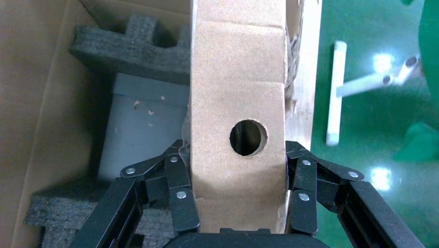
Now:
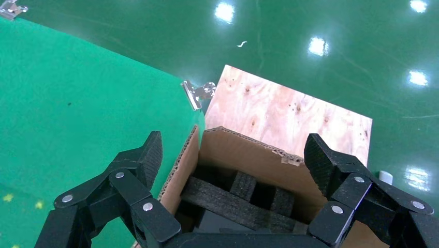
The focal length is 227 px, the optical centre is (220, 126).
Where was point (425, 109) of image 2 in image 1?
out of view
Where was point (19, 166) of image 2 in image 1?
out of view
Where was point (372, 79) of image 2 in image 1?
out of view
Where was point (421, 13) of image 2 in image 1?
out of view
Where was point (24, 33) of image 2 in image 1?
out of view
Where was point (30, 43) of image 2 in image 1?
out of view
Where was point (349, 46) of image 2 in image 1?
out of view
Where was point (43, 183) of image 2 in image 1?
out of view
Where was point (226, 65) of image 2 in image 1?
out of view
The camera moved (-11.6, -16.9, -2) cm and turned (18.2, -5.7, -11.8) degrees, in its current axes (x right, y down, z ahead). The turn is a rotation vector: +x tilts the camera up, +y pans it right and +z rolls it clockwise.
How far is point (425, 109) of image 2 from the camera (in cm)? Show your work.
In image 1: out of view, so can't triangulate
Depth ≈ 57.3 cm
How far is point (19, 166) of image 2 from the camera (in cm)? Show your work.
In image 1: out of view, so can't triangulate
Depth ≈ 44.8 cm
